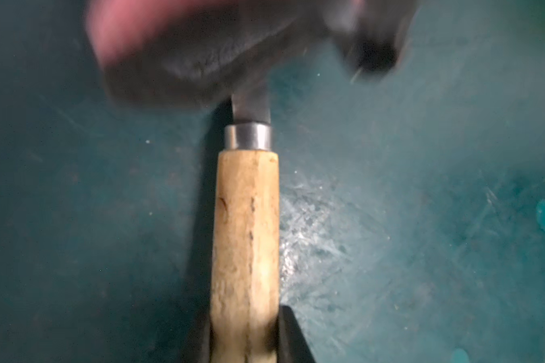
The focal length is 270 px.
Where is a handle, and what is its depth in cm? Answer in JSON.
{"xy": [246, 223], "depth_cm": 7.7}
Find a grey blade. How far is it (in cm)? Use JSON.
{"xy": [246, 108], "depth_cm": 9.0}
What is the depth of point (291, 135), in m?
0.105
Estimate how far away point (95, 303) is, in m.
0.087
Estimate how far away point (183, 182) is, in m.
0.095
